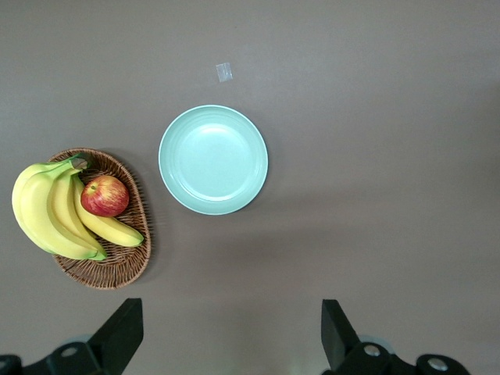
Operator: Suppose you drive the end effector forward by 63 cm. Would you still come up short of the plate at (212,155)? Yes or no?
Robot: No
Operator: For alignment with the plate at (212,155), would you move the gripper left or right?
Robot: Left
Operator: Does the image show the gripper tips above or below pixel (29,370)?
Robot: Above
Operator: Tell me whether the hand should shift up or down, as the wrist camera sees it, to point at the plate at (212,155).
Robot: Up
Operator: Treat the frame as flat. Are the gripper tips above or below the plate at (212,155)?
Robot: Below
